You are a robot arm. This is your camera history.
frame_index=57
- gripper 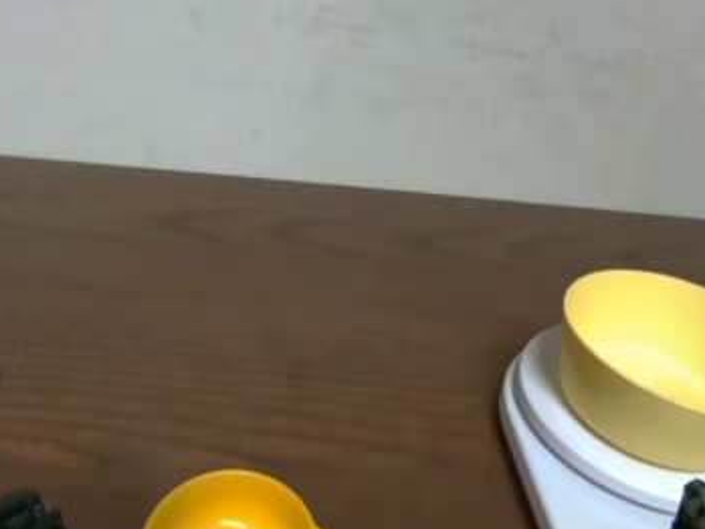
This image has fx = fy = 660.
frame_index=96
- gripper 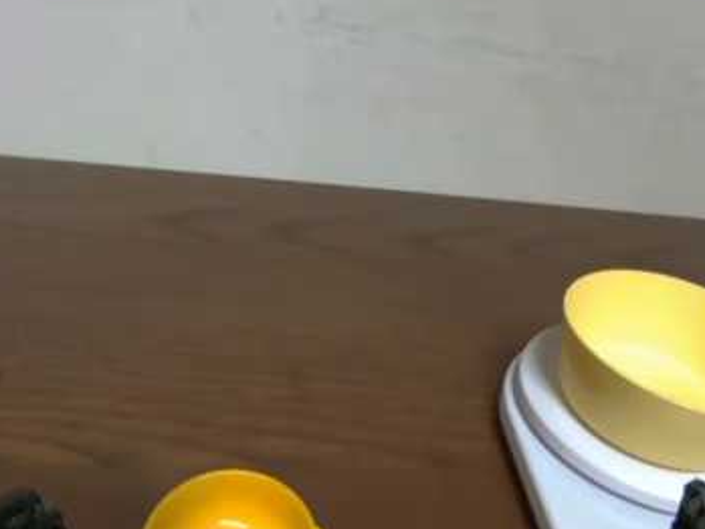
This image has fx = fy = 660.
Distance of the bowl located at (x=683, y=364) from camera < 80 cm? yep
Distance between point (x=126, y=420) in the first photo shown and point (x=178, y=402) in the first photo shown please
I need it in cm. 2.8 cm
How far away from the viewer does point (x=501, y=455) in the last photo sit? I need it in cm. 33.6 cm
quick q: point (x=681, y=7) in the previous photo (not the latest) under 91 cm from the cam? yep
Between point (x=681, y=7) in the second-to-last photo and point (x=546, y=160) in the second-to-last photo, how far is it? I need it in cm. 17.4 cm
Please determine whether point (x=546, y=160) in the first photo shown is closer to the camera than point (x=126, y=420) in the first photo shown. nope
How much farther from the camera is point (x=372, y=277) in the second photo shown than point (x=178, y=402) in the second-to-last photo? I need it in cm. 13.9 cm
